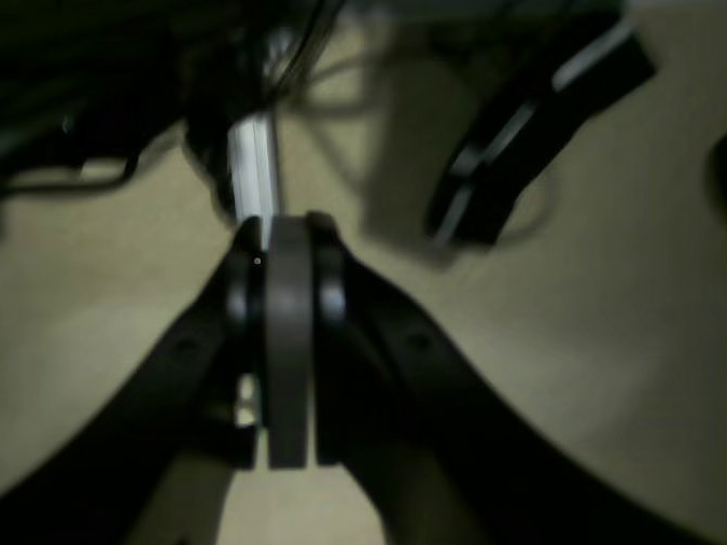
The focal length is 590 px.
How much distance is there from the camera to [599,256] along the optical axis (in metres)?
0.754

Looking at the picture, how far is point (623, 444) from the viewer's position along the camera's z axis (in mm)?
826

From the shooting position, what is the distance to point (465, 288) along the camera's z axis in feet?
2.512

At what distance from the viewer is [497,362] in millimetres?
793

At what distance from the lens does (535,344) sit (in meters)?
0.785

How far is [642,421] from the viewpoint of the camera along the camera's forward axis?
0.816 meters

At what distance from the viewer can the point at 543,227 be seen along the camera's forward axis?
743 mm

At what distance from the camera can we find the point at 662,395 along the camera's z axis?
80.5 centimetres
